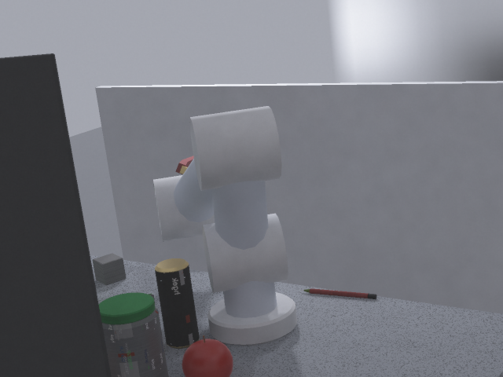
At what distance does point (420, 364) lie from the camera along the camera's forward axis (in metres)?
1.242

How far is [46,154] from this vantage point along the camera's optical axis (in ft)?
2.762

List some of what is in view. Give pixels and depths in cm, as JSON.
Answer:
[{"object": "cube", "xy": [109, 269], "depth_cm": 169.4}, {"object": "can", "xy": [177, 302], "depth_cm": 136.1}]

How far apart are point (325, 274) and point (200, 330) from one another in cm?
60.3

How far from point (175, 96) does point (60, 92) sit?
4.193 ft

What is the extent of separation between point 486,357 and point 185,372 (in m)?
0.421

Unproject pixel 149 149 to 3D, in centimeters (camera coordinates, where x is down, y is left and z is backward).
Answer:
(-9.6, 25.2, -219.3)

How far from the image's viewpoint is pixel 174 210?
148.2 centimetres

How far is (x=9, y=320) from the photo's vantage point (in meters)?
0.915

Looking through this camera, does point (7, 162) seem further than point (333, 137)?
No

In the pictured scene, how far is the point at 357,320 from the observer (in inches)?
55.42

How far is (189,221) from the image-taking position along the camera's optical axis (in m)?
1.491

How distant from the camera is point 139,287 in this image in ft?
5.459

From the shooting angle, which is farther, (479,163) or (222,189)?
(479,163)

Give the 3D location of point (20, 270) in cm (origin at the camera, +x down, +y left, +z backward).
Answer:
(8.3, 23.2, -89.1)

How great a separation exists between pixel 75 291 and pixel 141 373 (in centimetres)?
38.5

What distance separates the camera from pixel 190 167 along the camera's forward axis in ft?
4.532

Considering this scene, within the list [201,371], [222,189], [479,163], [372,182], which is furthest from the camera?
[372,182]
